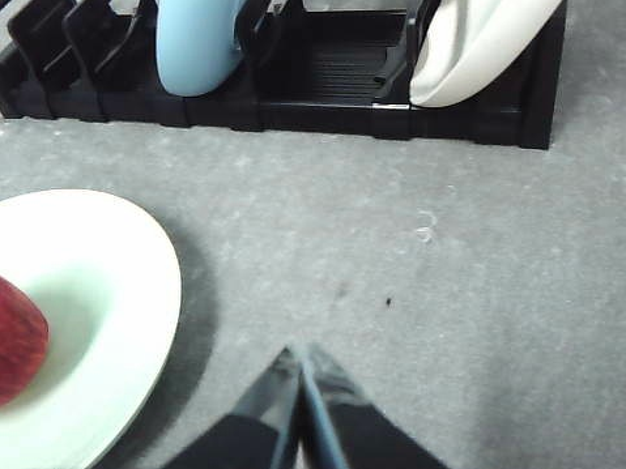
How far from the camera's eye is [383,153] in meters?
0.360

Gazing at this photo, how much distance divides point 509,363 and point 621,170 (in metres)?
0.132

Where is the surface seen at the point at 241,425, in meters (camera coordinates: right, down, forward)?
(-0.011, 0.030, 0.092)

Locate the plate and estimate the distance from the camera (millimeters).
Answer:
[94, 325], 310 millimeters

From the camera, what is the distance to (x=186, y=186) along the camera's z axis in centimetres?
37.5

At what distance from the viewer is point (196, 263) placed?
0.333 meters

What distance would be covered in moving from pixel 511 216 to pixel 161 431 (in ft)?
0.673

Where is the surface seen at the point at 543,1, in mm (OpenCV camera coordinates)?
(92, -93, 242)

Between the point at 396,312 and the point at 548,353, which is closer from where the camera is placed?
the point at 548,353

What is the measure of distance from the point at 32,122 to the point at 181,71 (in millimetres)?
187

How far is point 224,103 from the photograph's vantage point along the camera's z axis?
1.270 ft

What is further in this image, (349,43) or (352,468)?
(349,43)

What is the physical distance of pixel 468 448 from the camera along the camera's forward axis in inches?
9.44

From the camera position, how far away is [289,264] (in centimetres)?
31.9

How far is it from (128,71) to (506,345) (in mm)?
339

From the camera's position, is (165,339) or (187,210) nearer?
(165,339)

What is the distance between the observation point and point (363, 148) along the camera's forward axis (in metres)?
0.366

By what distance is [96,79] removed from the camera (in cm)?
41.8
